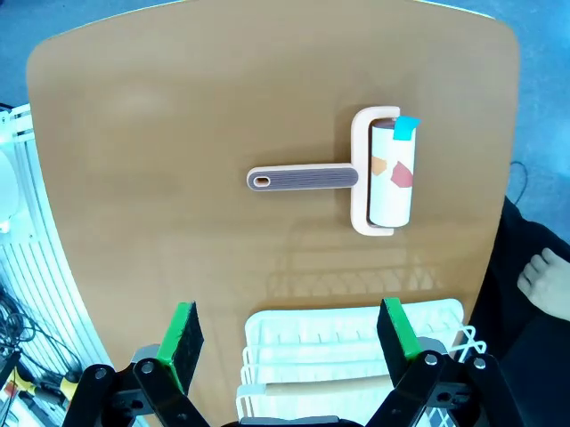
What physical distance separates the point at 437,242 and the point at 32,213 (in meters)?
0.60

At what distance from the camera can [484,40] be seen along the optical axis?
0.28 metres

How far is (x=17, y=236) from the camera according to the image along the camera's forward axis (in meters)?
0.42

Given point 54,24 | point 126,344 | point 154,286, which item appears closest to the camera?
point 154,286

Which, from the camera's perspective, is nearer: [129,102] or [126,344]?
[129,102]

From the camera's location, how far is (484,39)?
0.28m

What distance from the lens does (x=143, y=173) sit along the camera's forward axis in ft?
1.09

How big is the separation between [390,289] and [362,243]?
0.274 ft

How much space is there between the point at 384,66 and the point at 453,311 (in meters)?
0.35

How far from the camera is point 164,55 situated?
0.932 feet

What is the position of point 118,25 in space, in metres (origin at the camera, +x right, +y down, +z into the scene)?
(-0.175, -0.203, 0.265)

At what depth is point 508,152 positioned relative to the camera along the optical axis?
33.0 cm

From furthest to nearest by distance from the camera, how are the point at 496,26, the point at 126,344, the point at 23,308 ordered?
1. the point at 23,308
2. the point at 126,344
3. the point at 496,26

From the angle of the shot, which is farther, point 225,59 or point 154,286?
point 154,286

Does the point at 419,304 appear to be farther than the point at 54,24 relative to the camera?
No

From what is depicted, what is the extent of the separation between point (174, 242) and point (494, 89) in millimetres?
422

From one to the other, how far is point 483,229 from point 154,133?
0.42 meters

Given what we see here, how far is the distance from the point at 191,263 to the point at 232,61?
9.30 inches

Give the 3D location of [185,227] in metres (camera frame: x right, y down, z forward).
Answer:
(-0.114, 0.010, 0.360)

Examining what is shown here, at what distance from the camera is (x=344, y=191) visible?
349mm

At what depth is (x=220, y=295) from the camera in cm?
40.0

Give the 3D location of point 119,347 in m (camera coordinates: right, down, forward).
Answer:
(-0.263, 0.206, 0.442)

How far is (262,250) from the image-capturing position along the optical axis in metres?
0.38
